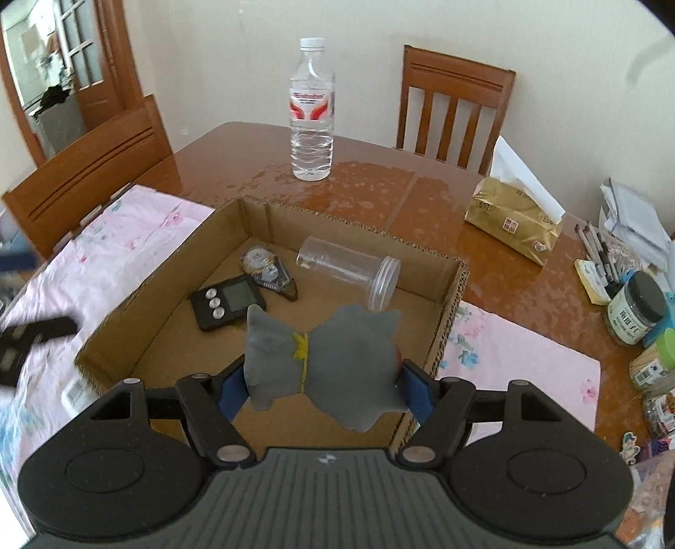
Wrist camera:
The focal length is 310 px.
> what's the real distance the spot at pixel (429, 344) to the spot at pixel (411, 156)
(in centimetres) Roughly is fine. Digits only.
38
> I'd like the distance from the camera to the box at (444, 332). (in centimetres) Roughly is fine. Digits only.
22
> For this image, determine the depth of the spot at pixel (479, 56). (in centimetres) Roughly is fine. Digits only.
74
